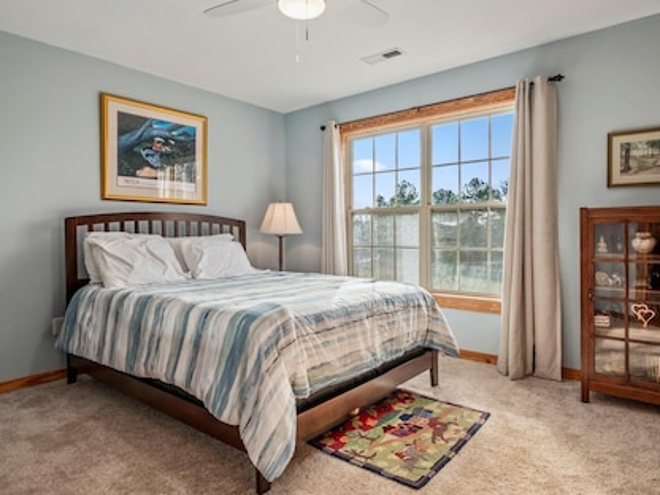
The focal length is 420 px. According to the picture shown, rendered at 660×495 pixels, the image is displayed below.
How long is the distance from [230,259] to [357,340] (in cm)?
189

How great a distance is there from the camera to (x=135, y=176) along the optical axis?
3.90 meters

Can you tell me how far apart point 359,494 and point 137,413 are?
1666mm

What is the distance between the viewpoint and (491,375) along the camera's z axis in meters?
3.40

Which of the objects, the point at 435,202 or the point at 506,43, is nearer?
the point at 506,43

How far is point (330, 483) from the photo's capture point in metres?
1.98

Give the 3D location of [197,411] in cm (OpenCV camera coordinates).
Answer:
(-68, 85, 224)

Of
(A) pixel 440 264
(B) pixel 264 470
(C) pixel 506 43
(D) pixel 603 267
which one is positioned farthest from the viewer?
(A) pixel 440 264

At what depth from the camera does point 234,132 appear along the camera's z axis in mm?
4690

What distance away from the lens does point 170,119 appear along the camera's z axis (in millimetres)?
4108

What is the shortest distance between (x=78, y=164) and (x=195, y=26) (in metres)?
1.53

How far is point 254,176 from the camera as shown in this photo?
493 cm

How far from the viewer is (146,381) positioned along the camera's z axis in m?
2.63

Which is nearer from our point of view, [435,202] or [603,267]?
[603,267]

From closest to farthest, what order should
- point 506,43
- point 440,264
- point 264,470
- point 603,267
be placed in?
point 264,470 → point 603,267 → point 506,43 → point 440,264

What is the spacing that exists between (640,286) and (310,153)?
137 inches

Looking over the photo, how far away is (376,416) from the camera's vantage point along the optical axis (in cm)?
266

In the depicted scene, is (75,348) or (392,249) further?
(392,249)

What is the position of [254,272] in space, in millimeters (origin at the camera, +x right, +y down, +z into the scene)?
(-718, 232, 4099)

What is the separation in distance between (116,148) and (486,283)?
3485 mm

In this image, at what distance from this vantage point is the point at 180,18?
2.93m

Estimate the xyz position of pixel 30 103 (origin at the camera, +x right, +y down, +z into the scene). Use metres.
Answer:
(-2.28, -1.10, 3.28)

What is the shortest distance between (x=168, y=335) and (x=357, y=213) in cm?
274
